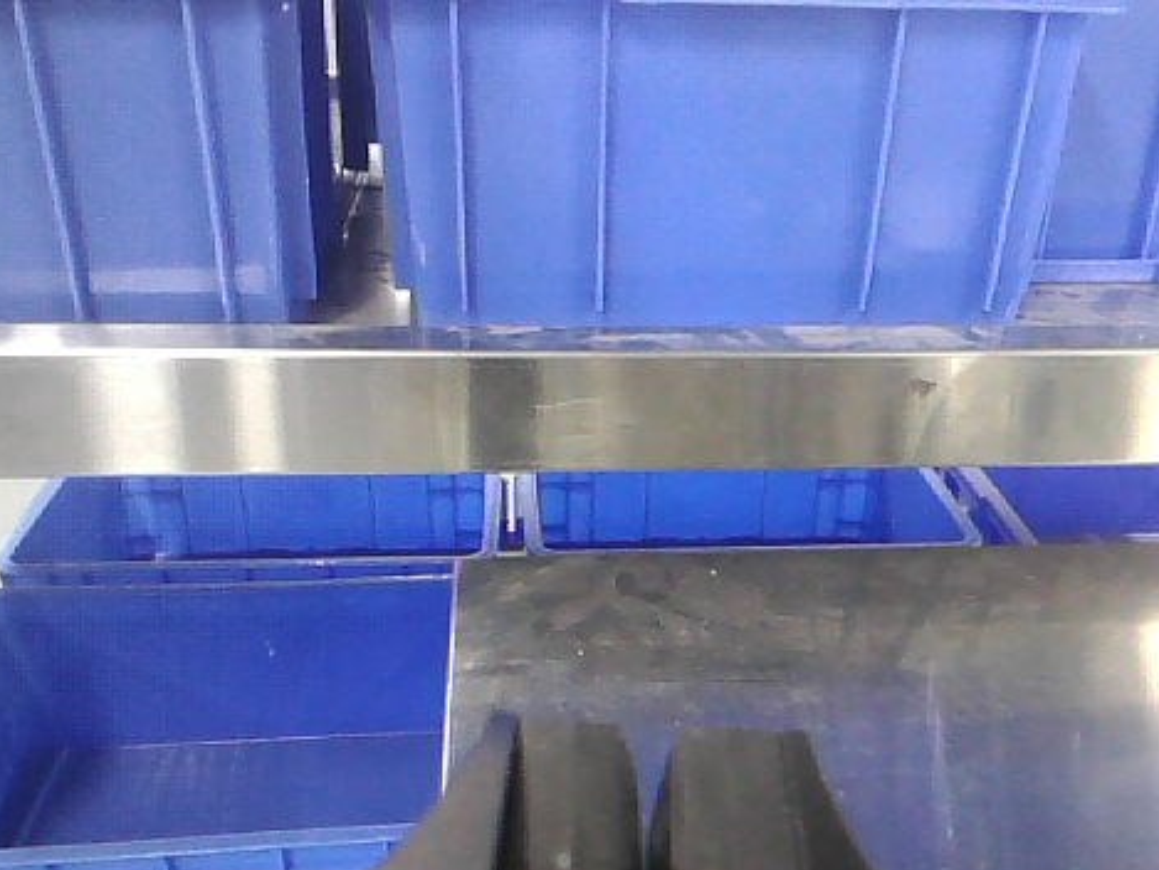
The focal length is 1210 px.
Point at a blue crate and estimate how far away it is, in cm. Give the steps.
Pixel: (626, 161)
Endpoints: (404, 163), (1056, 163)
Span in the image = 1056 − 404 = 652 px
Actual span ≈ 31.4 cm
Depth = focal length × actual span / span in the image = 1210 × 31.4 / 652 = 58.3 cm
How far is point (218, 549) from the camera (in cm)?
145.2
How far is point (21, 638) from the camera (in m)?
1.095
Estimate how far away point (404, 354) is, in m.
0.541
